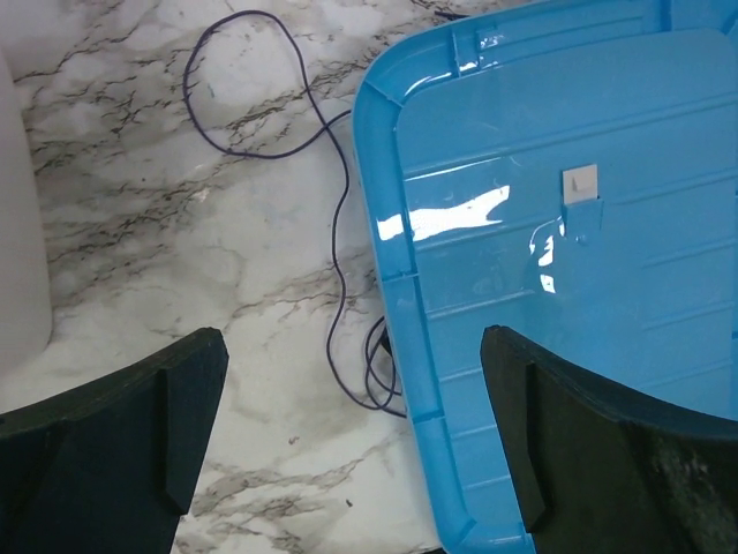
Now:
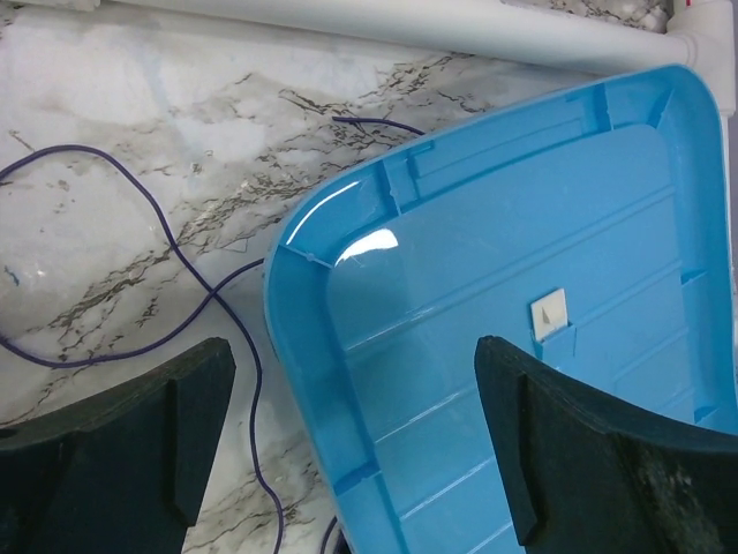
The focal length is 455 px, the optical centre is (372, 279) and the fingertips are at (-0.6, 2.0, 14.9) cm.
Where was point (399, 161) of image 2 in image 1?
[467, 35]
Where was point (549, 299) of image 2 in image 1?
[581, 171]
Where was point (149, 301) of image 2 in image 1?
[285, 125]
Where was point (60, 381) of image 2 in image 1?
[225, 164]
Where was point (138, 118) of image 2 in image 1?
out of view
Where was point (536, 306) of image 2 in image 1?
[568, 174]
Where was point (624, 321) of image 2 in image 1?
[659, 212]
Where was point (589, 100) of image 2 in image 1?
[655, 2]
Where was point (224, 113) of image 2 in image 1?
[355, 1]
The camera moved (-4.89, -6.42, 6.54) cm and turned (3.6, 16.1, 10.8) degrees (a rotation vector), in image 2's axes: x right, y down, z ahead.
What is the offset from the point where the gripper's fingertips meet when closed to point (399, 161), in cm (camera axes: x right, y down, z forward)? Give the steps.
Same point in image 1: (467, 35)
Lens distortion: small
Corrected for the turn = (467, 35) rotated by (-3.6, -16.1, -10.8) degrees = (295, 71)
Parallax in x = 295 - 399 = -104 px
Pixels from centre = 295 - 372 = -77 px
Depth = (focal length * move right - pixels from centre * move ahead) / parallax = (455 * (-4.89) - (-77) * 6.54) / (-104) = (-2224.95 - (-503.58)) / (-104) = -1721.37 / (-104) = 16.6 cm
Right of the camera = (x - centre x) * depth / focal length = (399 - 372) * 16.6 / 455 = 1.0 cm
Down from the camera = (y - centre y) * depth / focal length = (161 - 279) * 16.6 / 455 = -4.3 cm
Offset = (right, down, depth) - fingertips = (1.0, -4.3, 16.6) - (-0.6, 2.0, 14.9) = (1.6, -6.3, 1.7) cm
Between the fingers? no
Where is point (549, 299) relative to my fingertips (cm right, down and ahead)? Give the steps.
Same point in image 1: (581, 171)
Lens distortion: small
Corrected for the turn = (581, 171) rotated by (-3.6, -16.1, -10.8) degrees = (421, 185)
Parallax in x = 421 - 549 = -128 px
Pixels from centre = 421 - 372 = 49 px
Depth = (focal length * move right - pixels from centre * move ahead) / parallax = (455 * (-4.89) - 49 * 6.54) / (-128) = (-2224.95 - 320.46) / (-128) = -2545.41 / (-128) = 19.9 cm
Right of the camera = (x - centre x) * depth / focal length = (549 - 372) * 19.9 / 455 = 7.7 cm
Down from the camera = (y - centre y) * depth / focal length = (299 - 279) * 19.9 / 455 = 0.9 cm
Offset = (right, down, depth) - fingertips = (7.7, 0.9, 19.9) - (-0.6, 2.0, 14.9) = (8.3, -1.1, 5.0) cm
Between the fingers? no
